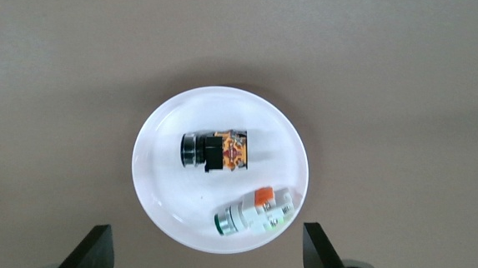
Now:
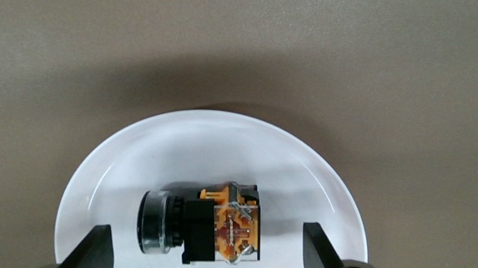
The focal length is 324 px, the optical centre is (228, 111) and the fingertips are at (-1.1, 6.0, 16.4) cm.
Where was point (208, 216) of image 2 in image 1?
[219, 144]
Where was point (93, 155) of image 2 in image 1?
[152, 115]
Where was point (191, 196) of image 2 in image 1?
[209, 135]
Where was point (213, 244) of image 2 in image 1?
[221, 159]
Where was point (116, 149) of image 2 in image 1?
[166, 111]
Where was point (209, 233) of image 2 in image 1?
[219, 152]
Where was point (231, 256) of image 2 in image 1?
[231, 167]
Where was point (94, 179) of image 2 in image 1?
[154, 129]
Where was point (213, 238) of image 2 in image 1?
[221, 156]
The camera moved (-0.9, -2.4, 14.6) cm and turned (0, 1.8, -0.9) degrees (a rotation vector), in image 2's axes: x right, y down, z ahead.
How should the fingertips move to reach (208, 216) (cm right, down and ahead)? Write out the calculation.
Match in image 1: (219, 144)
Lens distortion: small
Without the rotation = (219, 144) rotated by (0, -1.8, 0.9) degrees = (208, 144)
Parallax in y = 144 - 216 = -72 px
Pixels from centre = 144 - 111 = 33 px
Depth = (focal length * move down - pixels from centre * move ahead) / parallax = (324 * (-2.4) - 33 * 14.6) / (-72) = (-777.6 - 481.8) / (-72) = -1259.4 / (-72) = 17.5 cm
Right of the camera = (x - centre x) * depth / focal length = (208 - 228) * 17.5 / 324 = -1.1 cm
Down from the camera = (y - centre y) * depth / focal length = (216 - 111) * 17.5 / 324 = 5.7 cm
From the fingertips = (right, down, depth) - fingertips = (-1.1, 5.7, 17.5) - (-1.1, 6.0, 16.4) = (0.0, -0.3, 1.1) cm
Between the fingers? maybe
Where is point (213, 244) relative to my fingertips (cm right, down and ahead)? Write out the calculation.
Match in image 1: (221, 159)
Lens distortion: small
Without the rotation = (221, 159) rotated by (0, -1.8, 0.9) degrees = (210, 159)
Parallax in y = 159 - 244 = -85 px
Pixels from centre = 159 - 111 = 48 px
Depth = (focal length * move down - pixels from centre * move ahead) / parallax = (324 * (-2.4) - 48 * 14.6) / (-85) = (-777.6 - 700.8) / (-85) = -1478.4 / (-85) = 17.4 cm
Right of the camera = (x - centre x) * depth / focal length = (213 - 228) * 17.4 / 324 = -0.8 cm
Down from the camera = (y - centre y) * depth / focal length = (244 - 111) * 17.4 / 324 = 7.1 cm
From the fingertips = (right, down, depth) - fingertips = (-0.8, 7.1, 17.4) - (-1.1, 6.0, 16.4) = (0.3, 1.1, 1.0) cm
Between the fingers? maybe
